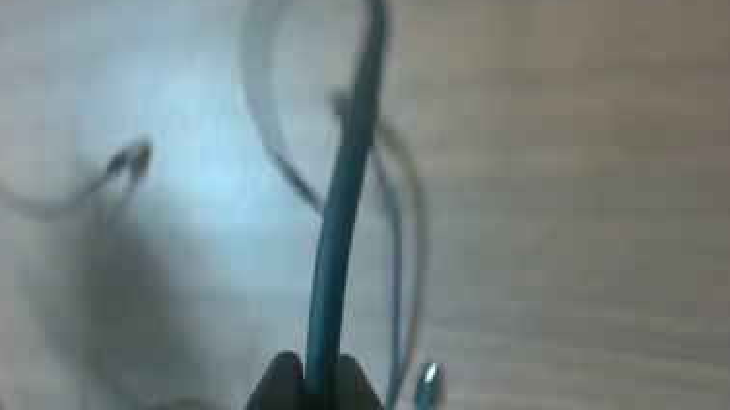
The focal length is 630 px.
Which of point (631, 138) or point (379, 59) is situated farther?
point (379, 59)

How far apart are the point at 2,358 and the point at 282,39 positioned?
1.138 ft

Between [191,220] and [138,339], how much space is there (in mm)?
95

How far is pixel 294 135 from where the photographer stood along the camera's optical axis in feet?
1.305

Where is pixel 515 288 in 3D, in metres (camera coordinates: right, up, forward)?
(0.079, -0.043, 0.346)

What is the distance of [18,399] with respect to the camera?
19.30 inches

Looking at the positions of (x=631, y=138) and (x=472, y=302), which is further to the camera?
(x=472, y=302)

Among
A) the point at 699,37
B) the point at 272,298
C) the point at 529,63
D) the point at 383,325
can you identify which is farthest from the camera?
the point at 272,298

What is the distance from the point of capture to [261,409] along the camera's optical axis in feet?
0.243

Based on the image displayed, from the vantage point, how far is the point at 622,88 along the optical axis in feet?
1.068

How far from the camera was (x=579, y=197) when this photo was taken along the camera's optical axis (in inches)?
13.12

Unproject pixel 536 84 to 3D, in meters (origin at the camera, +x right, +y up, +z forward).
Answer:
(0.092, 0.065, 0.341)

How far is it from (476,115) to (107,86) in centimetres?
28.2

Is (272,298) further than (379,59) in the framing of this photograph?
Yes

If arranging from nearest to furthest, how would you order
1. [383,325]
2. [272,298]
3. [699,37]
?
[699,37], [383,325], [272,298]

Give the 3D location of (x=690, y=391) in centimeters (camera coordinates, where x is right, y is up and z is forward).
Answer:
(15.2, -8.7, 31.5)

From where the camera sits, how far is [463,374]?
356 millimetres

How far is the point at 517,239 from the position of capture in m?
0.345

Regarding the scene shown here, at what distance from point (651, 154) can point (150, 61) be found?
333 mm

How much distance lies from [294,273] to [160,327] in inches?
4.49

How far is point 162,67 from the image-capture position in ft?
1.447

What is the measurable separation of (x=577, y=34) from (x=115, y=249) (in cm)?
34.1

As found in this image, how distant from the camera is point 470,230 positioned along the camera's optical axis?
1.164 ft
